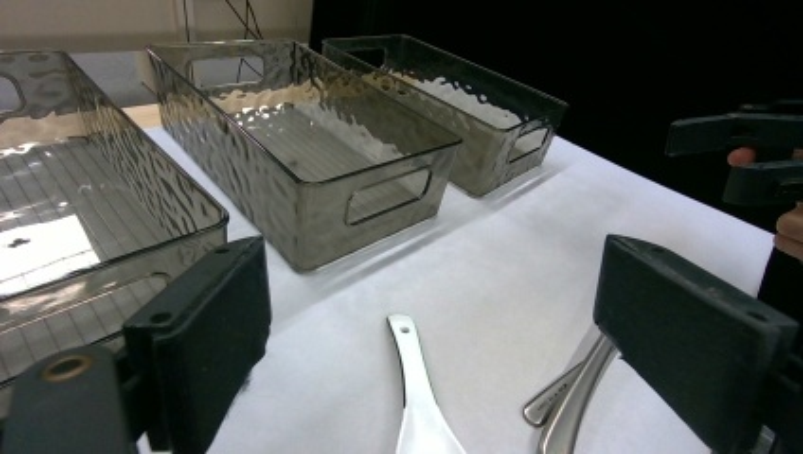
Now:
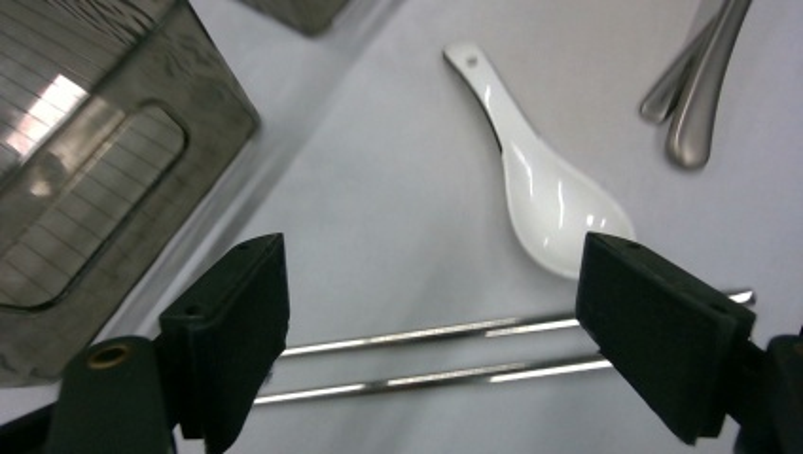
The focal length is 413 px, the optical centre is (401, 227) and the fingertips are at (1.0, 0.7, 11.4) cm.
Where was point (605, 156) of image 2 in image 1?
[486, 441]
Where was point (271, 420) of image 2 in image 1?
out of view
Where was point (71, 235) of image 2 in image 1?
[36, 340]
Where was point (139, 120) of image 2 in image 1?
[142, 283]
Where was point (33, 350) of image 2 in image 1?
out of view
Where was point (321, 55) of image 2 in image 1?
[299, 287]
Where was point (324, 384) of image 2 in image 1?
out of view
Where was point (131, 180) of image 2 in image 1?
[118, 314]
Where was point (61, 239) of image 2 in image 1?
[27, 341]
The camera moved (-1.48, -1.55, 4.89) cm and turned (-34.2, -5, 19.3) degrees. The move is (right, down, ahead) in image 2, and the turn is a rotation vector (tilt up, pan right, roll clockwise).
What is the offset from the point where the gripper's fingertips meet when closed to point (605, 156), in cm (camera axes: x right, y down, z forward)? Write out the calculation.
Match in image 1: (486, 441)
Lens distortion: small
Without the rotation = (486, 441) rotated by (34.2, 5, -19.3) degrees = (537, 141)
Disparity in x = 537 - 605 = -68 px
Pixels from centre = 537 - 401 = 136 px
Depth = (focal length * move right - pixels from centre * move ahead) / disparity = (413 * (-1.48) - 136 * 4.89) / (-68) = (-611.24 - 665.04) / (-68) = -1276.28 / (-68) = 18.8 cm
Right of the camera = (x - centre x) * depth / focal length = (605 - 401) * 18.8 / 413 = 9.3 cm
Down from the camera = (y - centre y) * depth / focal length = (156 - 227) * 18.8 / 413 = -3.2 cm
From the fingertips = (right, down, depth) - fingertips = (9.3, -3.2, 18.8) - (1.0, 0.7, 11.4) = (8.3, -3.9, 7.4) cm
Between the fingers? no
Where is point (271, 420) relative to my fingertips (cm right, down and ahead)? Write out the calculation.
Match in image 1: out of view, so can't triangulate
Estimated depth ≈ 16.0 cm
Right of the camera = (x - centre x) * depth / focal length = (271 - 401) * 16.0 / 413 = -5.0 cm
Down from the camera = (y - centre y) * depth / focal length = (420 - 227) * 16.0 / 413 = 7.5 cm
From the fingertips = (right, down, depth) - fingertips = (-5.0, 7.5, 16.0) - (1.0, 0.7, 11.4) = (-6.0, 6.8, 4.6) cm
Between the fingers? no
